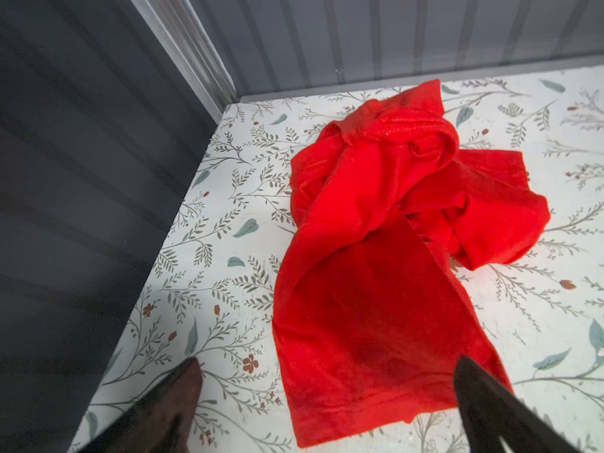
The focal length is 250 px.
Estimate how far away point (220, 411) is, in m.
0.22
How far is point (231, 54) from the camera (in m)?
0.41
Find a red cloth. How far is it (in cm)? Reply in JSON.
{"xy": [398, 200], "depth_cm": 20.6}
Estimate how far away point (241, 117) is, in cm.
39.7
